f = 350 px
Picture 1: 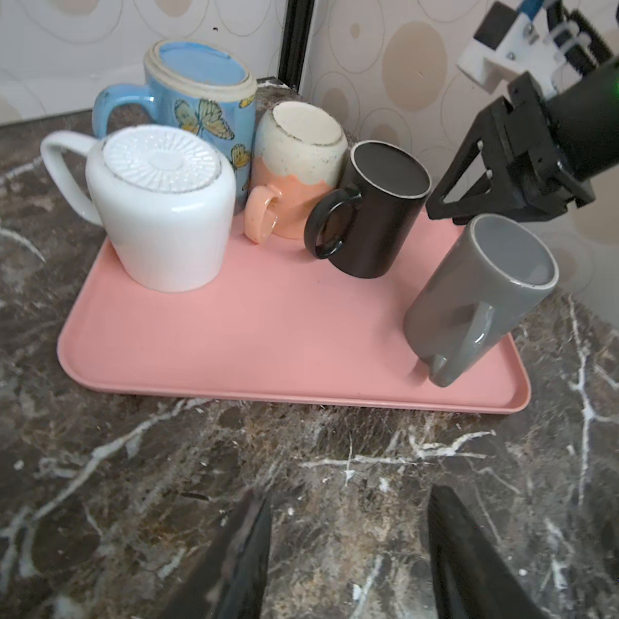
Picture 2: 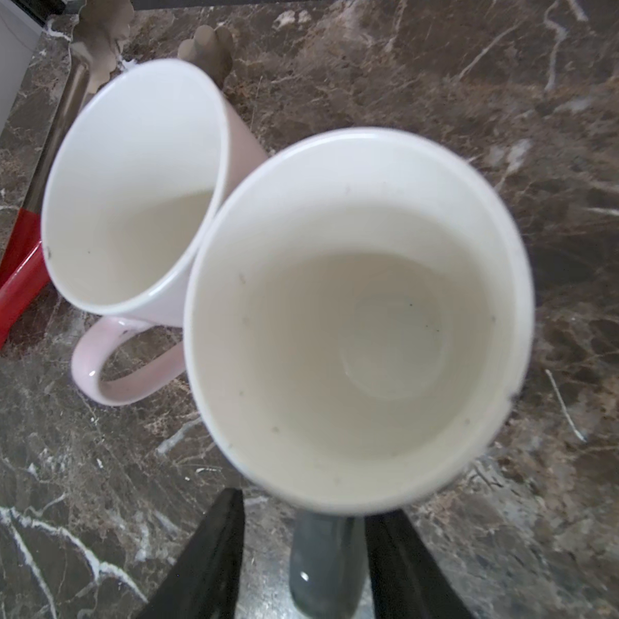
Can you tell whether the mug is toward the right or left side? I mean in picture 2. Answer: left
